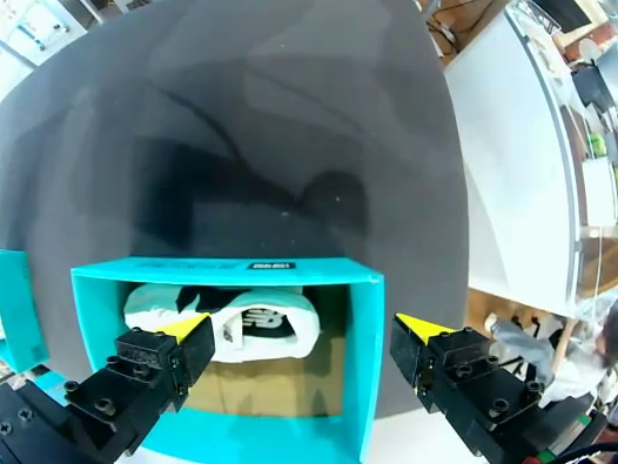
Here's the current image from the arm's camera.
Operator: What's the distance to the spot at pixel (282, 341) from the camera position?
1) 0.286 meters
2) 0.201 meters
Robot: 1)
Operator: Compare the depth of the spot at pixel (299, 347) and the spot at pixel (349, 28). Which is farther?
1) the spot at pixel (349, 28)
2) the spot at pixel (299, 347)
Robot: 1)
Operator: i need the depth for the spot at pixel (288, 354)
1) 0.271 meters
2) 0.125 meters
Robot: 1)
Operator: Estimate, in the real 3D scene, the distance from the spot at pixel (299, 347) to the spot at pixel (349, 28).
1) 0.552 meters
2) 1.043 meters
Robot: 1)
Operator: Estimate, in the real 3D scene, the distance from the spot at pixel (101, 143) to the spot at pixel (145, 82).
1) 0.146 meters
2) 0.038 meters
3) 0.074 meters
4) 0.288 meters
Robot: 1)
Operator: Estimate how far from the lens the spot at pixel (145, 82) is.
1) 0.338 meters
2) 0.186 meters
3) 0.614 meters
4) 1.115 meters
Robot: 1)
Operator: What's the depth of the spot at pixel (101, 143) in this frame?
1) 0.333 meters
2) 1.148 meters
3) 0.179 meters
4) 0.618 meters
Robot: 1)
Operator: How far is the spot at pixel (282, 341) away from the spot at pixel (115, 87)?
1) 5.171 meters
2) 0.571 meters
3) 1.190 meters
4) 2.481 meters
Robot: 2)
